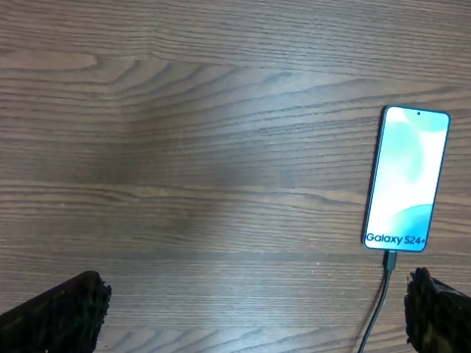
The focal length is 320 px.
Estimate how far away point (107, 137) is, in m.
0.31
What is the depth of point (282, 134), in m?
0.33
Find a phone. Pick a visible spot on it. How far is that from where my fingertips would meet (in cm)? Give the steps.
Where the fingertips would meet: at (257, 289), depth ≈ 9.5 cm
Phone: at (407, 176), depth ≈ 34.4 cm
Forward = object depth − fingertip depth = 34.4 − 9.5 = 24.9 cm
Right of the fingertips ≈ 16.0 cm
Down from the fingertips ≈ -3.4 cm
Straight-line distance = √(forward² + right² + down²) = √(24.9² + 16.0² + (-3.4)²) = 29.8 cm
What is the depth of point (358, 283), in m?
0.37
